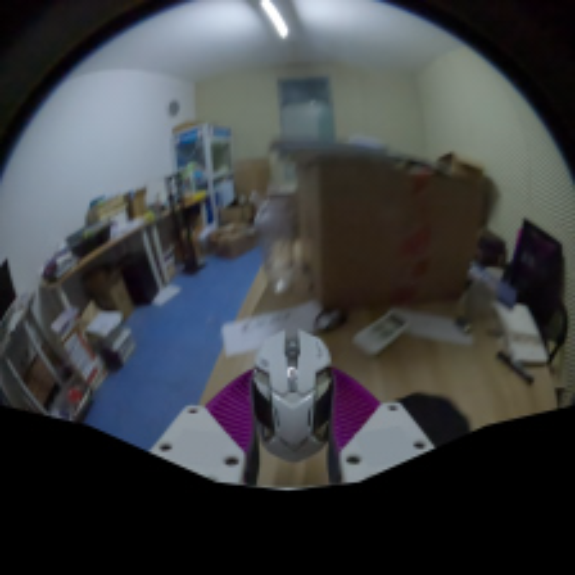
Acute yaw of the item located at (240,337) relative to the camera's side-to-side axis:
23°
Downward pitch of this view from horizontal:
31°
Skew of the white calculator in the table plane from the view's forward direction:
58°
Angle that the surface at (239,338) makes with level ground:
2°
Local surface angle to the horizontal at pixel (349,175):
87°
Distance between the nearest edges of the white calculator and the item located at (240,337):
4 inches
